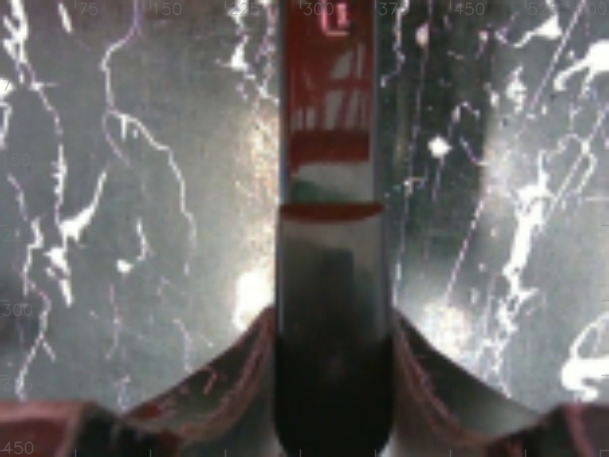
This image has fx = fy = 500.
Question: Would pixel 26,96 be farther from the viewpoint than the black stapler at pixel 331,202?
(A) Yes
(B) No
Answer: (A)

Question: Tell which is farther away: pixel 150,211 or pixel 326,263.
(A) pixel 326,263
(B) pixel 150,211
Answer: (B)

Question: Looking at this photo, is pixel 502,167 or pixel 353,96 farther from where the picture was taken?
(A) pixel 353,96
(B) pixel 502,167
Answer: (B)

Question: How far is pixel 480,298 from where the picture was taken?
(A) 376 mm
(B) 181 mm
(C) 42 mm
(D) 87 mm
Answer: (B)

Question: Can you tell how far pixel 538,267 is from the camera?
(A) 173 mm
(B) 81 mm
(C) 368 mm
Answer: (A)

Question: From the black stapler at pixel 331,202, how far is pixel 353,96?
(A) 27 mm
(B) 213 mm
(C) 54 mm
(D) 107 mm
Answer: (A)

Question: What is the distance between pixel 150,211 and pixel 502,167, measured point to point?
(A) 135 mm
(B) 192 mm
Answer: (A)

